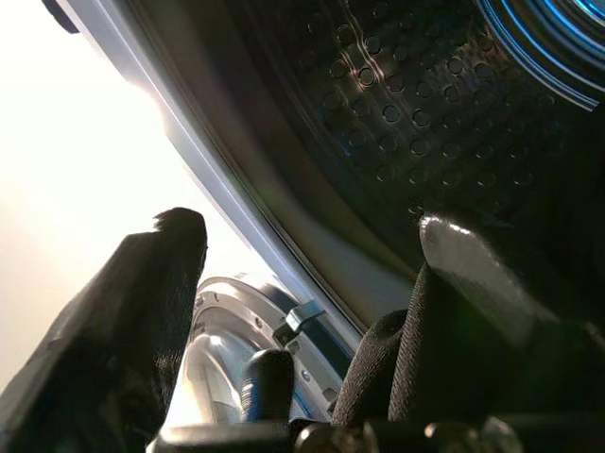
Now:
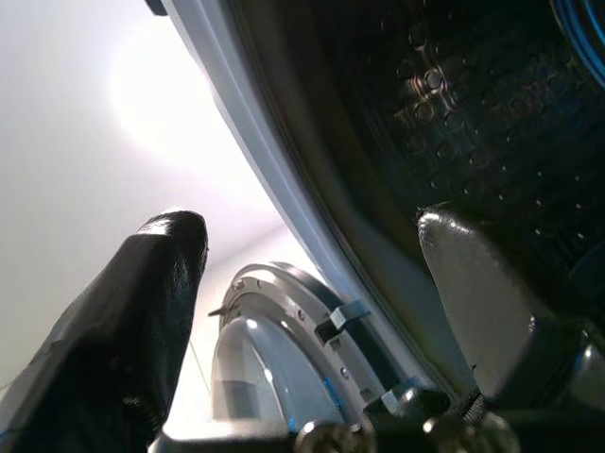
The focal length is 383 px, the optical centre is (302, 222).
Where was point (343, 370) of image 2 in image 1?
[304, 372]
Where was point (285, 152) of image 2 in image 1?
[217, 159]
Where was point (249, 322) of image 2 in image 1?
[212, 338]
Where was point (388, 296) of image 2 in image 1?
[340, 292]
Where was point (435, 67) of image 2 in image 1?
[367, 63]
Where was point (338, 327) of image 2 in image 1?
[295, 329]
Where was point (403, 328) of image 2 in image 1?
[358, 322]
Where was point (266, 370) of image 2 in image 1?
[233, 384]
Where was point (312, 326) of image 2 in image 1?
[270, 331]
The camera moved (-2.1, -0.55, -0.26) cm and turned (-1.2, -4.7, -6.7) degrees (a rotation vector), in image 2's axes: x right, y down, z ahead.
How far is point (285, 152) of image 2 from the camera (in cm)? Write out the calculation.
Match in image 1: (217, 159)
Lens distortion: small
With the camera's turn undone = (217, 159) rotated by (1.2, 4.7, 6.7) degrees = (257, 144)
Disparity in x = 257 - 285 = -28 px
Pixels from centre = 257 - 302 = -45 px
Depth = (focal length · move right - pixels from centre · move ahead) / disparity = (383 · (-2.1) - (-45) · (-0.26)) / (-28) = (-804.3 - 11.7) / (-28) = -816 / (-28) = 29.1 cm
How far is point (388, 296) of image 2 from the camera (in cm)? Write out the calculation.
Match in image 1: (340, 292)
Lens distortion: small
With the camera's turn undone = (340, 292) rotated by (1.2, 4.7, 6.7) degrees = (364, 290)
Disparity in x = 364 - 388 = -24 px
Pixels from centre = 364 - 302 = 62 px
Depth = (focal length · move right - pixels from centre · move ahead) / disparity = (383 · (-2.1) - 62 · (-0.26)) / (-24) = (-804.3 - (-16.12)) / (-24) = -788.18 / (-24) = 32.8 cm
